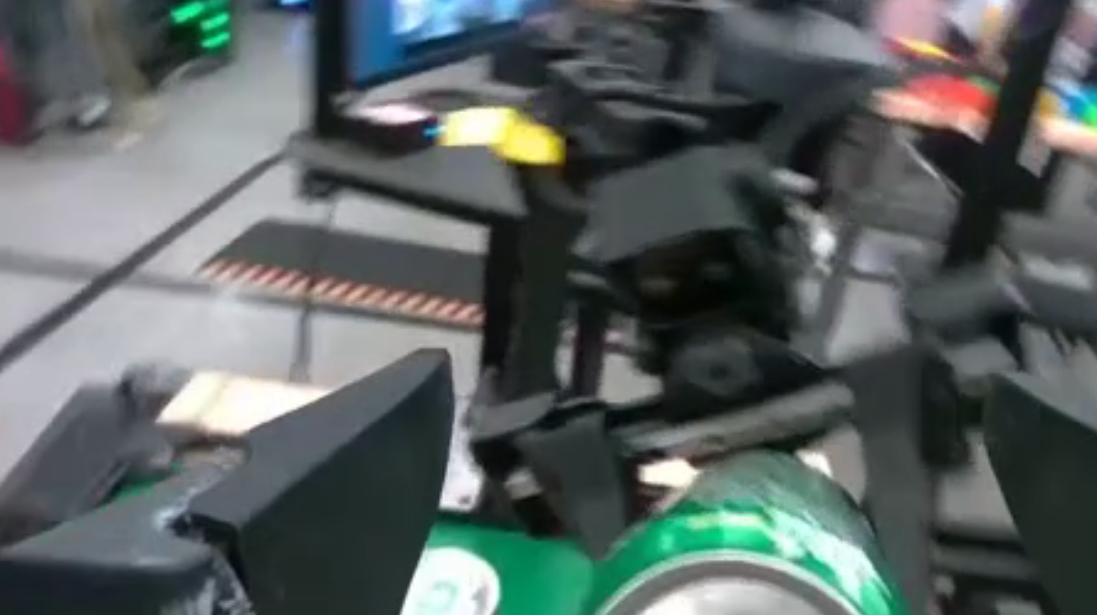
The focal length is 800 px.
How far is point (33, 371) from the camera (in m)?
2.143
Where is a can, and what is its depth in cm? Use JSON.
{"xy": [747, 603], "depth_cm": 12.1}
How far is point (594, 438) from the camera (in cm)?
24.5
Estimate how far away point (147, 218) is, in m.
2.992
